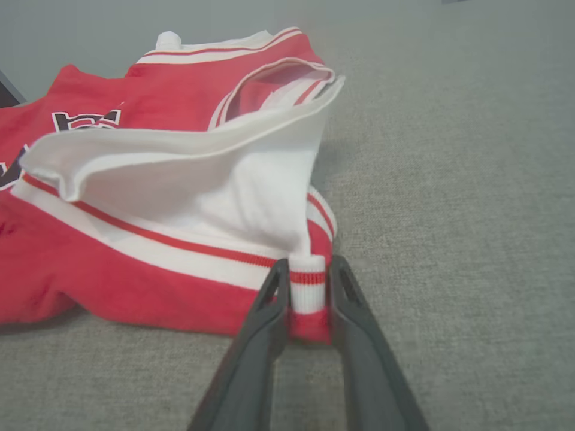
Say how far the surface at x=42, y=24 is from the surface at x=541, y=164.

I get 87.2 cm.

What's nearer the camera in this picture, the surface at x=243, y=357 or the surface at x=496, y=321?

Going with the surface at x=243, y=357.

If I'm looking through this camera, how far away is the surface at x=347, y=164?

Roughly 14.3 cm.

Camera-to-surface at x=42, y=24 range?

Depth: 62.9 cm.

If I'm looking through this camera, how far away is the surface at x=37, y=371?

Depth: 11.3 cm.

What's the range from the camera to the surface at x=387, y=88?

Depth: 18.2 cm.

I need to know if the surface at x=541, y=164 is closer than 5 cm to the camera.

No

